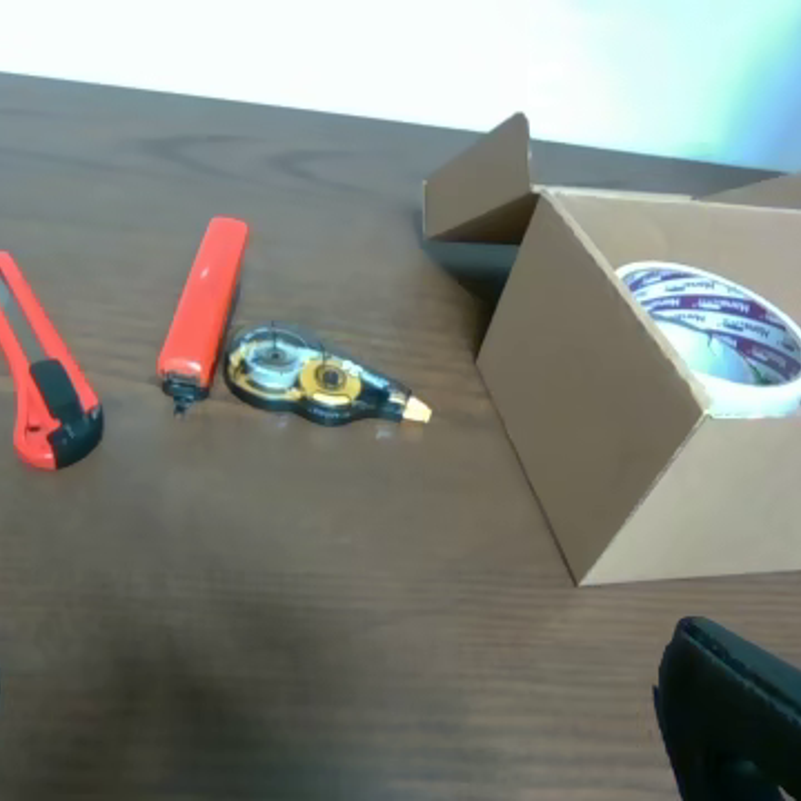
Query: Left or right: where is the cutter relative to the jaws?
Result: left
Query: Left or right: where is the roll relative to the jaws?
Result: right
Query: Left or right: where is the marker relative to the jaws?
Result: left
Query: Left or right: where is the container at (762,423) relative to the jaws?
Result: right
Query: Is the marker still farther away than 4.8 inches along the line the tool tip is pointing? (yes/no)
Result: Yes.
Query: fingertips—the dispenser distance (inches)? Number only.
Result: 9.3
